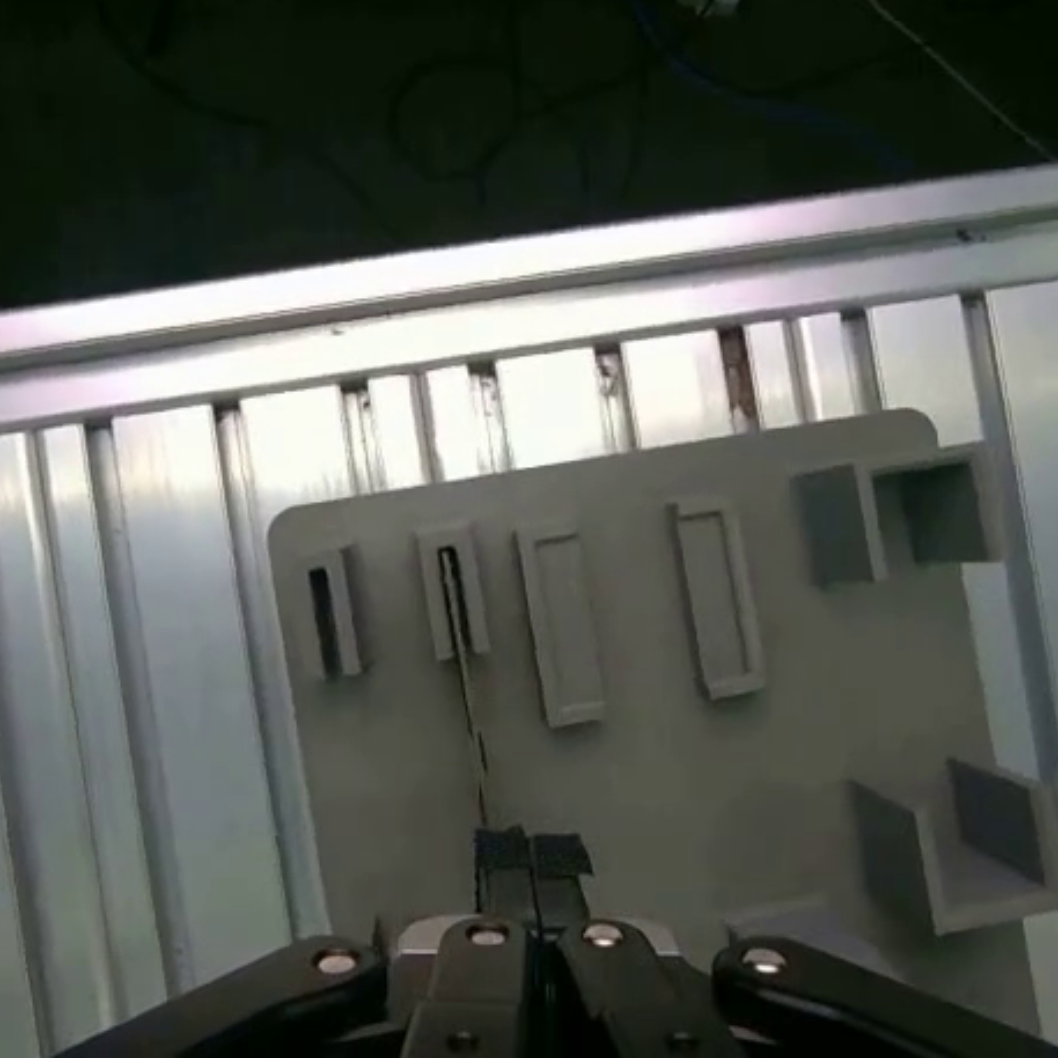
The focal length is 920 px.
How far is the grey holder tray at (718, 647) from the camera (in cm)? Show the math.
Real size: about 20.6 cm
Opposite edges: (315, 823), (982, 715)
Apparent size = sqrt((982 - 315)^2 + (823 - 715)^2) = 676 px
Distance from the camera = focal length * real size / apparent size = 920 * 20.6 / 676 = 28.0 cm
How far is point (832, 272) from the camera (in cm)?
29.0
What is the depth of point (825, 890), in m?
0.275
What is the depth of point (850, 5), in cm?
115.2
